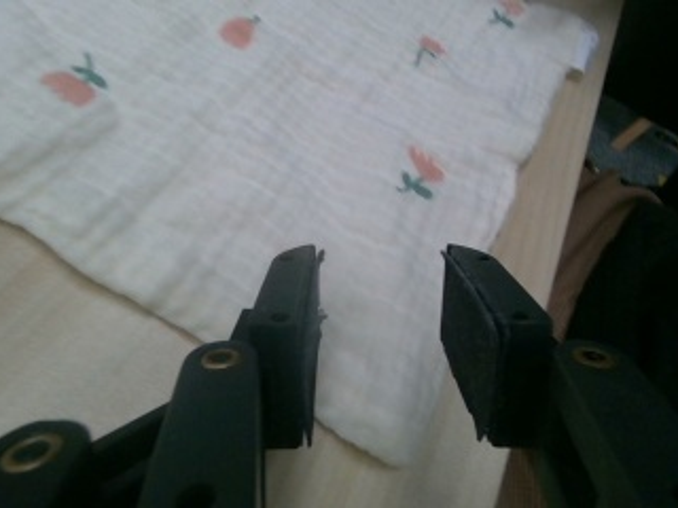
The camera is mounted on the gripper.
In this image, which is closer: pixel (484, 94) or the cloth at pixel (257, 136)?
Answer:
The cloth at pixel (257, 136).
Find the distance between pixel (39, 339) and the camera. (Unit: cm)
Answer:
11.6 centimeters.
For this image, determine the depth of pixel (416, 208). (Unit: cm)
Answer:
17.3 centimeters.
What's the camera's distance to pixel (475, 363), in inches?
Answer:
3.3 inches.
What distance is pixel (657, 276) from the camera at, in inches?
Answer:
10.2 inches.
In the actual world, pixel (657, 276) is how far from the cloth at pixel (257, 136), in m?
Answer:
0.236 meters.
